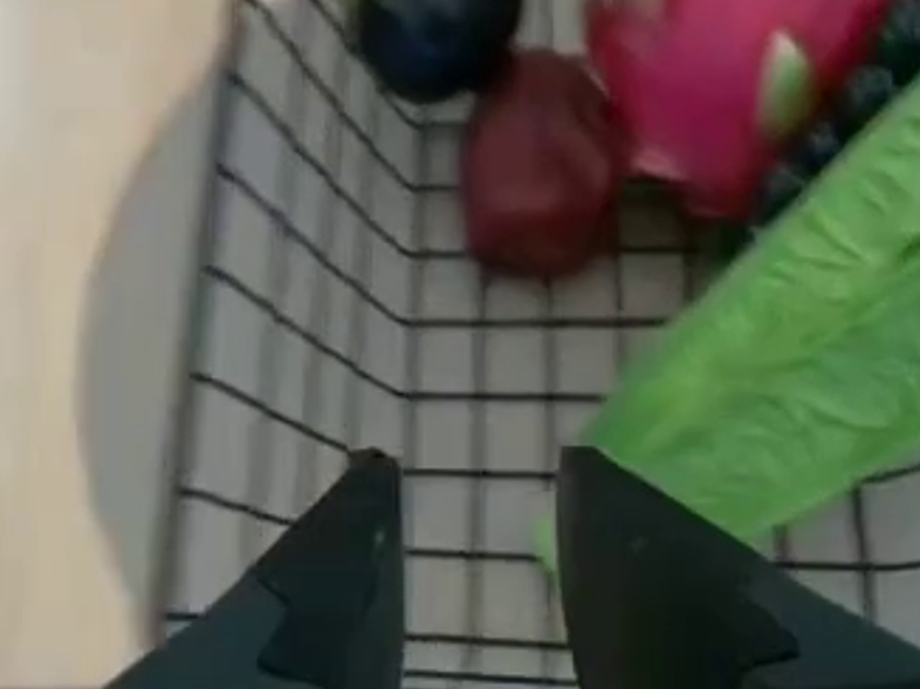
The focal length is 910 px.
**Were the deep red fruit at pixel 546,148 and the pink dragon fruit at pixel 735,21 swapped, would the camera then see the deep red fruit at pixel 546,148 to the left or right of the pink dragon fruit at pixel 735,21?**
right

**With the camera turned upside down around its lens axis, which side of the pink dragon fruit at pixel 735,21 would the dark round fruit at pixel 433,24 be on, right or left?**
right

